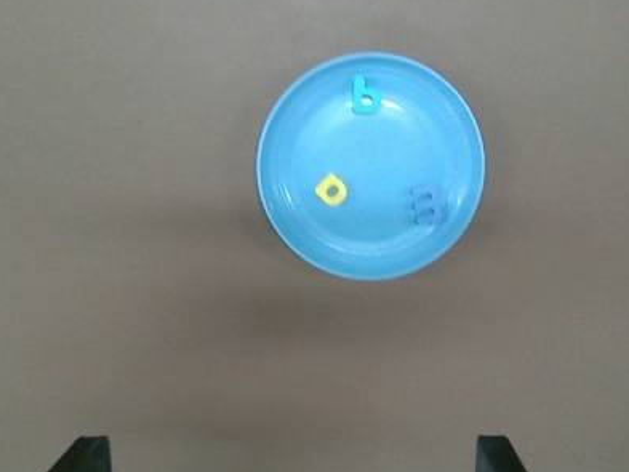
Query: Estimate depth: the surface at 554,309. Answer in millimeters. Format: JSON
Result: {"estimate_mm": 584}
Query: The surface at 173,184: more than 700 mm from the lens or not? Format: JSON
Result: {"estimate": false}
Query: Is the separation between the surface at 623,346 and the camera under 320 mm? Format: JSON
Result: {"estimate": false}
